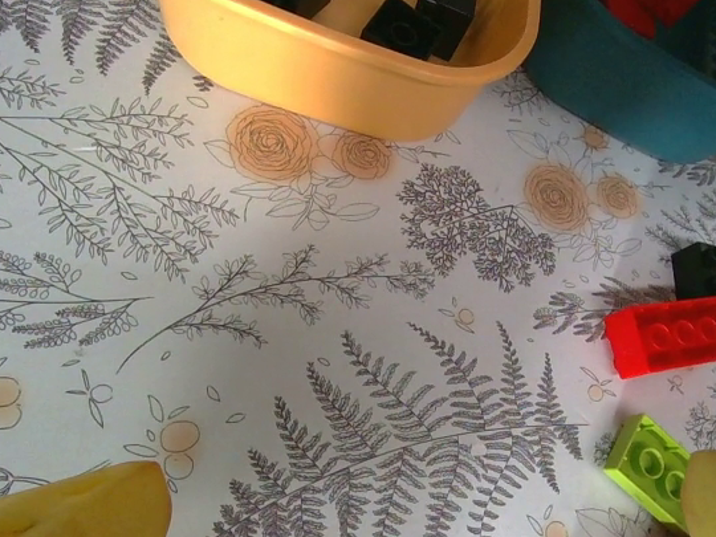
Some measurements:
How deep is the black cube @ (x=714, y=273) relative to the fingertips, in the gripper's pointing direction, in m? Approx. 0.180 metres
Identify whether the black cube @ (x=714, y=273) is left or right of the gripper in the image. Right
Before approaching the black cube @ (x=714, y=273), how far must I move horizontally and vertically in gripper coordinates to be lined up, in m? 0.156 metres to the right; 0.037 metres down
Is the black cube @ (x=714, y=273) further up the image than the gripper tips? Yes
